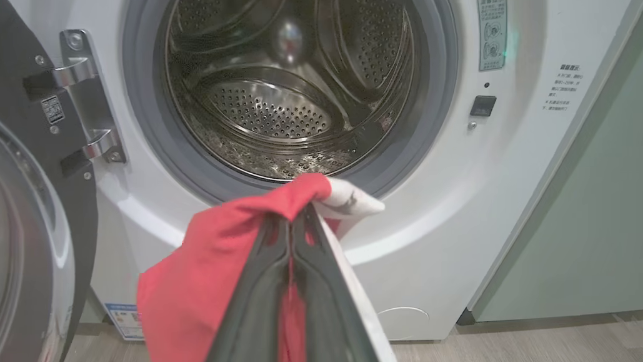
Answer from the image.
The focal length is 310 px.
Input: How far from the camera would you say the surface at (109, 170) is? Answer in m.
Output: 0.344m
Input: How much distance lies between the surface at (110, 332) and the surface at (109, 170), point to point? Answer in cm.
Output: 44.1cm
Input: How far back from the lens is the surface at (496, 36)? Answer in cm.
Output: 29.5cm
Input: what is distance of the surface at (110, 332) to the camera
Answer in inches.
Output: 23.4in
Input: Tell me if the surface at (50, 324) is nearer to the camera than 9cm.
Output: nope
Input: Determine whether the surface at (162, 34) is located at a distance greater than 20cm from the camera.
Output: yep
